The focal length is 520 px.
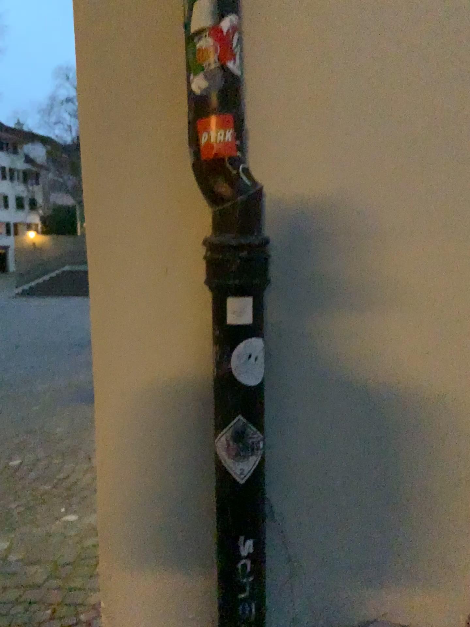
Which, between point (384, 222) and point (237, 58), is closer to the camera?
point (237, 58)

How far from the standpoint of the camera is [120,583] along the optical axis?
3.84ft

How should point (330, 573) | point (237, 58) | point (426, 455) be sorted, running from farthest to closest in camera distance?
point (330, 573) → point (426, 455) → point (237, 58)

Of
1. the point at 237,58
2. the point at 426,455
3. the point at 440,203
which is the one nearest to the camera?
the point at 237,58

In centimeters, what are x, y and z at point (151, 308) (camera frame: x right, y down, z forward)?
(-17, 0, 108)

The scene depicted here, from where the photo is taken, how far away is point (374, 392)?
1059 mm

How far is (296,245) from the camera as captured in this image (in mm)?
1041

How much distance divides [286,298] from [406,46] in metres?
0.52

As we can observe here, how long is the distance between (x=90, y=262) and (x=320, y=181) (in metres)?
0.50

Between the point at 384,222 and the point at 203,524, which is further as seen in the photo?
the point at 203,524

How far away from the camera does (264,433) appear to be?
1.11 meters

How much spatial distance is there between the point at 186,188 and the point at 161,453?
557 mm

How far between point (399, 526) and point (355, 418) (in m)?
0.25

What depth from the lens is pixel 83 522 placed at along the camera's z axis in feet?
9.69

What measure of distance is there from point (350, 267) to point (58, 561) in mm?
2324

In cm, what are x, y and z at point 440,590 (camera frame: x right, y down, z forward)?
(43, 59, 109)

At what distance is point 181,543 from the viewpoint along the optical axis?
114 centimetres

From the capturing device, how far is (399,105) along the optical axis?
3.19ft

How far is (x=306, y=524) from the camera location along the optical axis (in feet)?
3.69

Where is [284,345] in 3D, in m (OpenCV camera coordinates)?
(0.10, 0.08, 1.08)

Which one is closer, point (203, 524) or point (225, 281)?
point (225, 281)

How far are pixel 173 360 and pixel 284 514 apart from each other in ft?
1.36

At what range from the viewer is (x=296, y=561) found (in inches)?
45.0
